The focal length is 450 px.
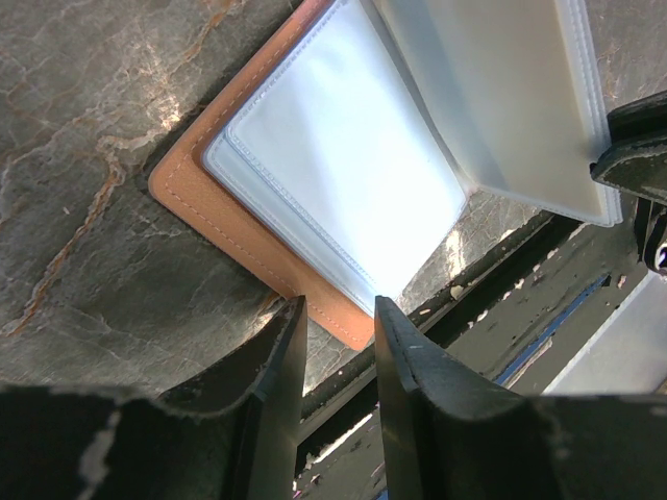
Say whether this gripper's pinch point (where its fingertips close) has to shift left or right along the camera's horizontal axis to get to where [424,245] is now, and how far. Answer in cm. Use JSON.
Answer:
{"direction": "right", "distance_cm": 3.3}

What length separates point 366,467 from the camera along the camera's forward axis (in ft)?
0.706

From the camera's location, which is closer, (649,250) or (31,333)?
(31,333)

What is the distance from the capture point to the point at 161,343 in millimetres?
131

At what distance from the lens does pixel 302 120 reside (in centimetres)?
12.4

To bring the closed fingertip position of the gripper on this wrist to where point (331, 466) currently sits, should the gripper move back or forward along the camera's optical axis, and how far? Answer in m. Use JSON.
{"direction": "forward", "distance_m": 0.050}

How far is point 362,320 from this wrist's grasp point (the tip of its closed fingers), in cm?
2.2

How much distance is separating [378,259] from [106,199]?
8.8 centimetres

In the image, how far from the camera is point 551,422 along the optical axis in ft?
0.103

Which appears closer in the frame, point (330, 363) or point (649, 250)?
point (330, 363)

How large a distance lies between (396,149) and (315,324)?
69 mm

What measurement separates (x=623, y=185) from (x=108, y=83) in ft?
0.434

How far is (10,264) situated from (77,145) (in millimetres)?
31

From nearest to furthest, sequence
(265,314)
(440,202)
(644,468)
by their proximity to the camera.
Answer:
(644,468) → (265,314) → (440,202)

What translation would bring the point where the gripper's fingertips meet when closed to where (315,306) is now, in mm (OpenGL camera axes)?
(-8, 0, -5)

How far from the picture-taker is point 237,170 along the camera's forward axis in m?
0.117

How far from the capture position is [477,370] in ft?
0.829

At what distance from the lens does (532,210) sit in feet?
0.767

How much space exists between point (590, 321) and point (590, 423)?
0.347 metres

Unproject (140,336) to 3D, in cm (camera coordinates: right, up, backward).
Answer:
(-5.4, -2.4, -12.6)

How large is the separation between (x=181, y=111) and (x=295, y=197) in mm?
37

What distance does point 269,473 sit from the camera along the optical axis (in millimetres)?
73

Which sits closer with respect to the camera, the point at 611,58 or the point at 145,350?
the point at 145,350

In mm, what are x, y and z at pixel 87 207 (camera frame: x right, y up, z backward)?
(-58, 10, -108)

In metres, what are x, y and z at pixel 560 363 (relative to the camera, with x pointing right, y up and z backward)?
(0.164, -0.082, -0.319)

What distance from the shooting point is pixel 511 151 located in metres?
0.144

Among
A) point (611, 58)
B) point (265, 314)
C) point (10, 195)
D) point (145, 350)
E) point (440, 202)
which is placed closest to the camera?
point (10, 195)
